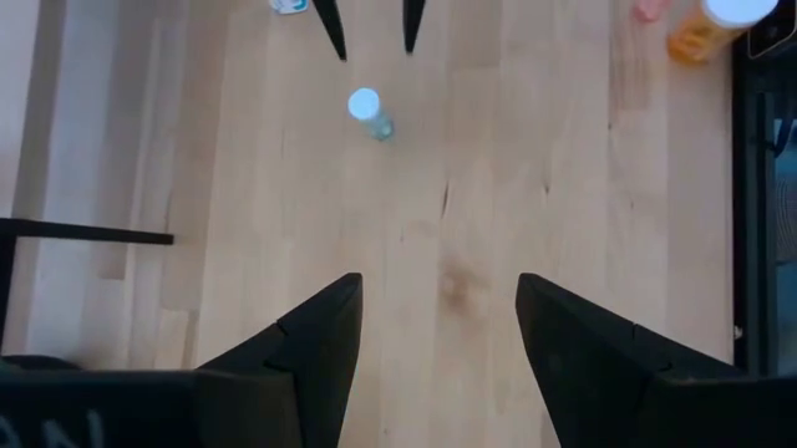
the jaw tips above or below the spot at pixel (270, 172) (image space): Below.
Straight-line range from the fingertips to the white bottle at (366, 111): 24 cm.
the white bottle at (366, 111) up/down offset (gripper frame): 3 cm up.
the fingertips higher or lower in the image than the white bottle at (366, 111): Lower.
